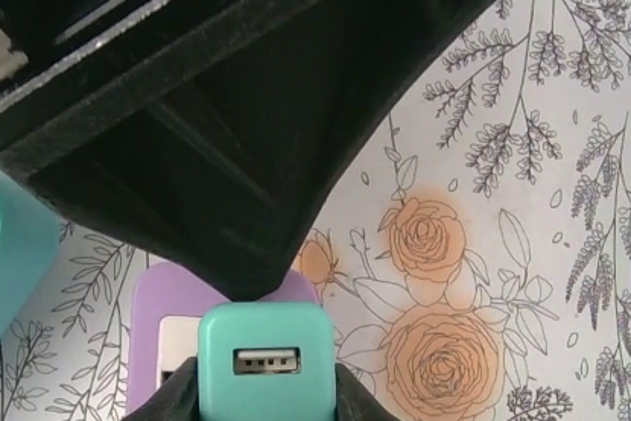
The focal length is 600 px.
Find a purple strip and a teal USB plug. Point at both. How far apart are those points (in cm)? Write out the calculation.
Purple strip: pixel (169, 292), depth ~ 15.4 cm
Teal USB plug: pixel (266, 376), depth ~ 11.0 cm
Gap in the image plane ~ 3.0 cm
Depth gap = 15.4 - 11.0 = 4.4 cm
Straight-line distance = sqrt(gap in the image plane**2 + depth gap**2) = sqrt(3.0**2 + 4.4**2) = 5.3 cm
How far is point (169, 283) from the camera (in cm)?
15.4
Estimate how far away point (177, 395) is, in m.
0.115
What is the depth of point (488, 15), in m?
0.202
